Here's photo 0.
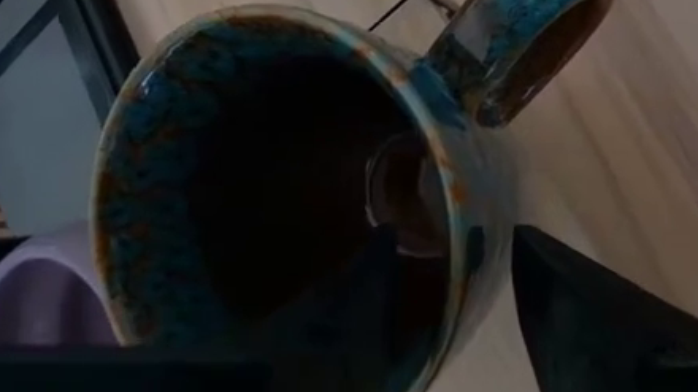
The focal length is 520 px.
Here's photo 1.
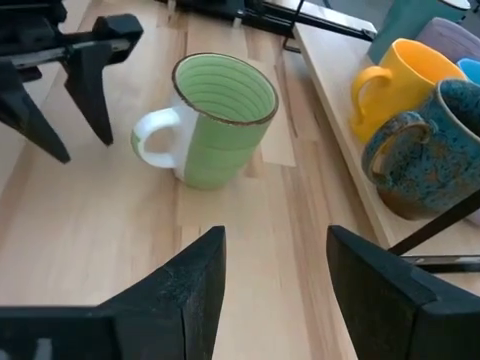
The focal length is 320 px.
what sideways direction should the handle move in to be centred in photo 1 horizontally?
right
